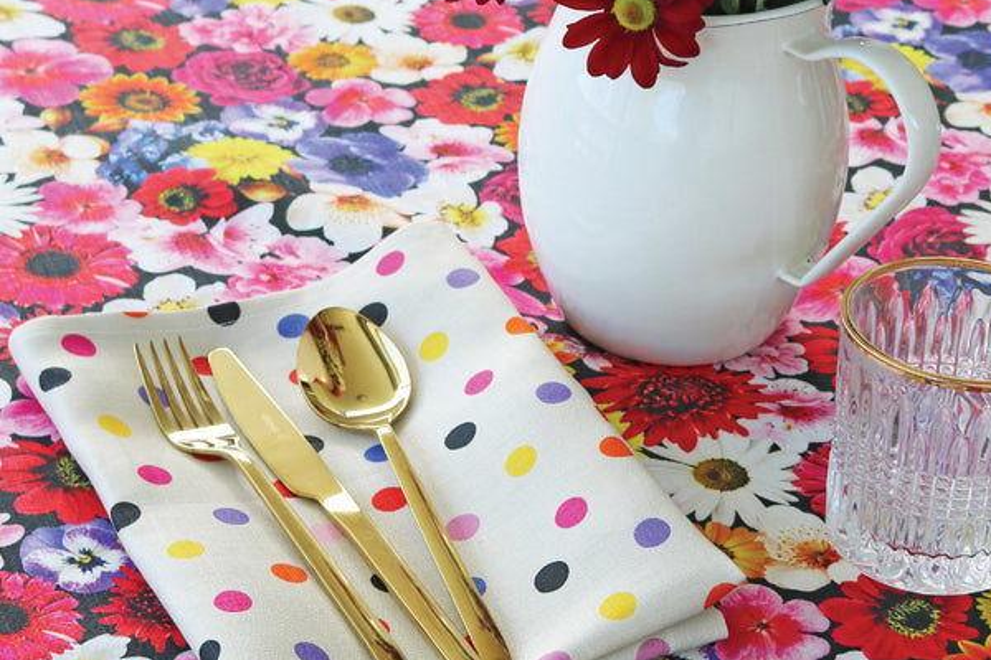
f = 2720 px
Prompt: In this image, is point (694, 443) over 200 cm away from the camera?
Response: No.

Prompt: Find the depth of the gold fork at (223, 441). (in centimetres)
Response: 104.8 cm.

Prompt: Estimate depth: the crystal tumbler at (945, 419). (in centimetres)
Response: 97.7 cm.

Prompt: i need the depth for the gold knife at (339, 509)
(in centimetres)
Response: 101.8 cm.

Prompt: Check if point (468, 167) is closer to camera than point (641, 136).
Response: No.

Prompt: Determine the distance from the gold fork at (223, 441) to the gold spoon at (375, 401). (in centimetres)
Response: 6.5 cm.

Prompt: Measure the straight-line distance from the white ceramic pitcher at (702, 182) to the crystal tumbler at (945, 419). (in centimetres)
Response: 14.3 cm.

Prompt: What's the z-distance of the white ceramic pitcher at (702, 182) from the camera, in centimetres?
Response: 105.0 cm.

